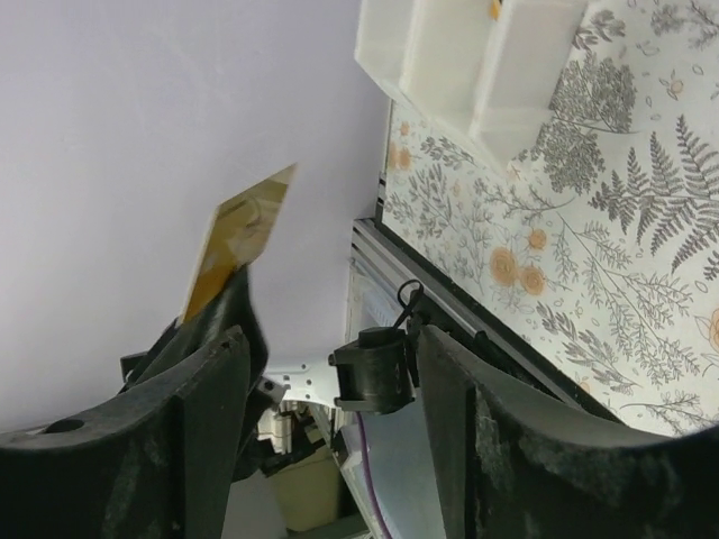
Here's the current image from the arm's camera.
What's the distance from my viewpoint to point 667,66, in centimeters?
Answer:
approx. 32 cm
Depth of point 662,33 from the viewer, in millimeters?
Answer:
approx. 322 mm
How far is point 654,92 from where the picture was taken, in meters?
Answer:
approx. 0.33 m
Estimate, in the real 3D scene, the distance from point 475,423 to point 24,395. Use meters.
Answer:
approx. 0.84 m
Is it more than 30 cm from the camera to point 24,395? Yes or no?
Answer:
yes
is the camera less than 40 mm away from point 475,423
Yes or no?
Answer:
no
